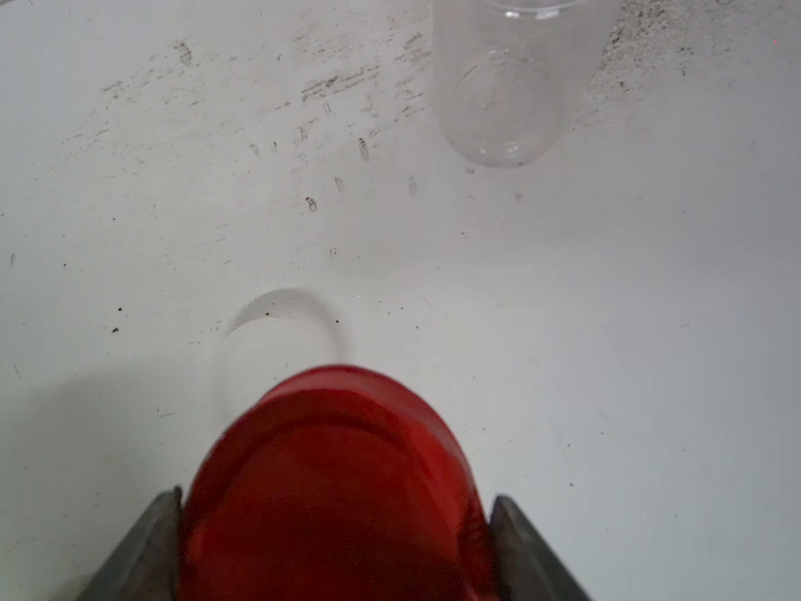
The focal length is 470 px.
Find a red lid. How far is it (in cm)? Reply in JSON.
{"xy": [338, 561], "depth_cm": 8.1}
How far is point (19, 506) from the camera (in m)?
0.243
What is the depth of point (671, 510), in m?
0.188
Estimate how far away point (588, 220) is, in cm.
22.2
